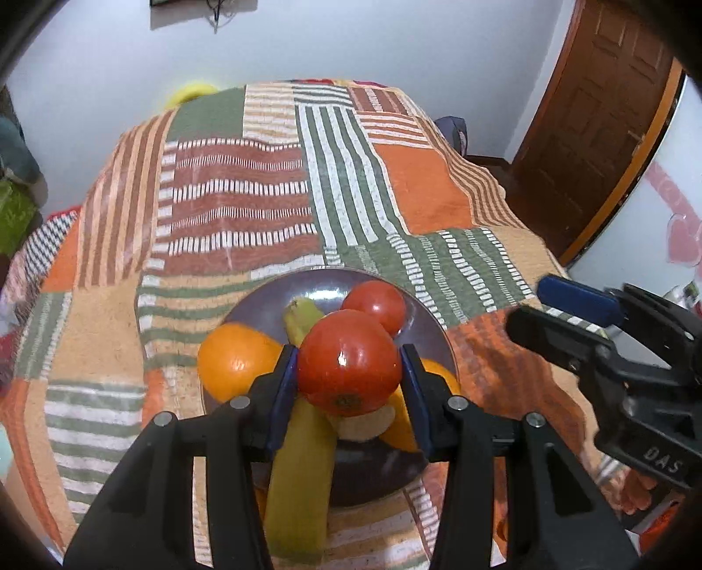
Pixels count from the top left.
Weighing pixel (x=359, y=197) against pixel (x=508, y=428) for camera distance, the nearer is pixel (x=508, y=428).
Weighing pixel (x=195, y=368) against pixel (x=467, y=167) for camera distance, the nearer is pixel (x=195, y=368).
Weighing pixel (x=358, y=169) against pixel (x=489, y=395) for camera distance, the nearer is pixel (x=489, y=395).
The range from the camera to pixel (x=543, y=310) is 25.1cm.
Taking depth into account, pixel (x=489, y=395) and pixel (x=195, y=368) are 23.9cm apart.
